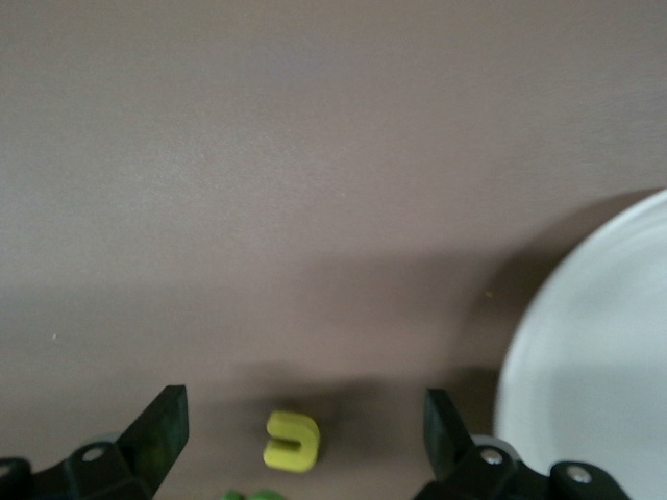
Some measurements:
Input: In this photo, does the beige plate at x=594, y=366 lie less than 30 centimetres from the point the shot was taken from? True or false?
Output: True
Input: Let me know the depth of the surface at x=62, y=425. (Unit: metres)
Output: 0.199 metres
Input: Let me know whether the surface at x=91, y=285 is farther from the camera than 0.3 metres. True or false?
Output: False
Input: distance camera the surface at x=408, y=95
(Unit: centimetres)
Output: 17.5 centimetres
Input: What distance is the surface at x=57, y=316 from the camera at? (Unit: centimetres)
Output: 19.6 centimetres
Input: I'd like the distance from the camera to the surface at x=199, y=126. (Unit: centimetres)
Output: 18.5 centimetres
